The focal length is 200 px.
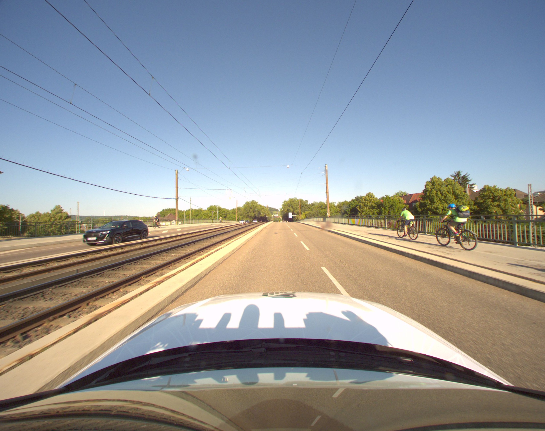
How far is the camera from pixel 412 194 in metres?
76.4

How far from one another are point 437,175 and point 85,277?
78.2 m

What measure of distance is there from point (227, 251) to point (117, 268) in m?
3.36

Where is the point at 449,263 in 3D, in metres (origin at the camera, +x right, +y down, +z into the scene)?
(4.71, 1.33, 5.55)

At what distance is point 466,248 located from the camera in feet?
24.6

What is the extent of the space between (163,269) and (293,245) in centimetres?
606

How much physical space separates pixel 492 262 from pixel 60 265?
39.5 ft

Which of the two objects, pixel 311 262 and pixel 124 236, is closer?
pixel 311 262

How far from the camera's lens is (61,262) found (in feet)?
22.9

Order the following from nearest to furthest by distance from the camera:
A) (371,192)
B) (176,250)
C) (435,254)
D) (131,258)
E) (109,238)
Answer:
1. (435,254)
2. (131,258)
3. (176,250)
4. (109,238)
5. (371,192)

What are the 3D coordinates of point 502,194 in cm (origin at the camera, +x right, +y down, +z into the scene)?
(5760, -496, 5186)

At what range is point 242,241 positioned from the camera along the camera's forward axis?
36.0ft

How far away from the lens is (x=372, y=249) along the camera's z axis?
8665mm

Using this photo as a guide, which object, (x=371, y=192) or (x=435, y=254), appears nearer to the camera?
(x=435, y=254)

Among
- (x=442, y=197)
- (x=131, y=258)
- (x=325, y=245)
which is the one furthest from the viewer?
(x=442, y=197)

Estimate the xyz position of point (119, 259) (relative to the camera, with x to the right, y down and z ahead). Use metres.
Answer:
(-5.35, 1.53, 6.96)

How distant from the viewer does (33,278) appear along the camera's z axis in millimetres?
4721

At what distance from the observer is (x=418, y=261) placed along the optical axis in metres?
6.48

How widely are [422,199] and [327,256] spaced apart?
70344 mm

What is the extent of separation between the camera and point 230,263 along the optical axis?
6543mm

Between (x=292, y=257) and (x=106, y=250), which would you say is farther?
(x=106, y=250)

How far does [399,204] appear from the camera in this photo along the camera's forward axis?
58.5 meters

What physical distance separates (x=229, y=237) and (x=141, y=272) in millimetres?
8578
